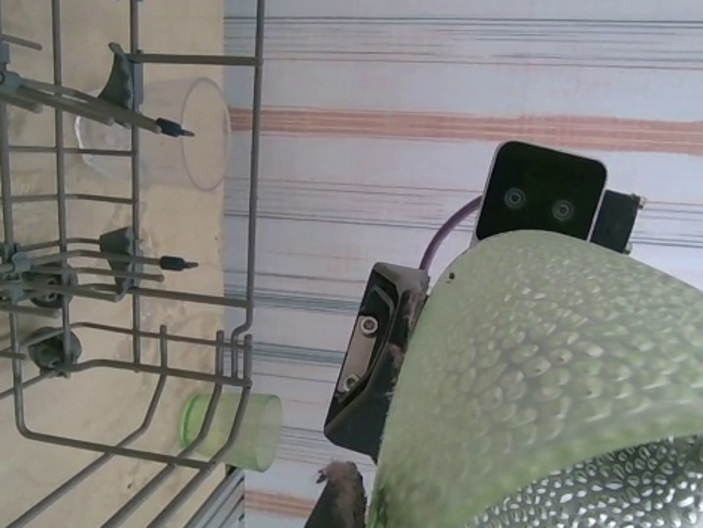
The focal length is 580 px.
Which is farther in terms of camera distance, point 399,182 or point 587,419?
point 399,182

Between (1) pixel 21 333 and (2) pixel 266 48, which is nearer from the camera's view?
(1) pixel 21 333

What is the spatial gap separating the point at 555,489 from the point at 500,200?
0.117 meters

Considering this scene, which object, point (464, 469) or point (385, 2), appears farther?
point (385, 2)

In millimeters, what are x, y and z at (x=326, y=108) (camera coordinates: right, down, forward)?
(-30, -188, 711)

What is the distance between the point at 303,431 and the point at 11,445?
17.70 inches

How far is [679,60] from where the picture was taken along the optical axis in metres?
0.625

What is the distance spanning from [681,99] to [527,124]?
165mm

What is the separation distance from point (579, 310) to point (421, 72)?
2.096ft

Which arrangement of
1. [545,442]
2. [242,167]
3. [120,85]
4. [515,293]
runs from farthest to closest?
[242,167], [120,85], [515,293], [545,442]

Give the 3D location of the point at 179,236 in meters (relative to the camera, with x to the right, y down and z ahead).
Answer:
(-0.173, -0.028, 0.594)

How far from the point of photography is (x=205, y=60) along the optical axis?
34.8cm

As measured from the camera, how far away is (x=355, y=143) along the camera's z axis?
28.01 inches

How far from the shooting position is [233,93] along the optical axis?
0.729 meters

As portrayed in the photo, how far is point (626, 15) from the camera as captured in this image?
0.628 m

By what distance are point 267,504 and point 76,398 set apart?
454 millimetres

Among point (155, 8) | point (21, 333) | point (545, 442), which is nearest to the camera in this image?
point (545, 442)

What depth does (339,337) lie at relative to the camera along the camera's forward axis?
2.483ft

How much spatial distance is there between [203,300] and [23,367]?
140 mm

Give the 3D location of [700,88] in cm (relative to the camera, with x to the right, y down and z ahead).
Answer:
(38.0, -19.1, 62.5)

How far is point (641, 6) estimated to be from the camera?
624 millimetres

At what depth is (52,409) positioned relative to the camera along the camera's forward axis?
42.7 cm

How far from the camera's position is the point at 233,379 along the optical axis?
14.91 inches
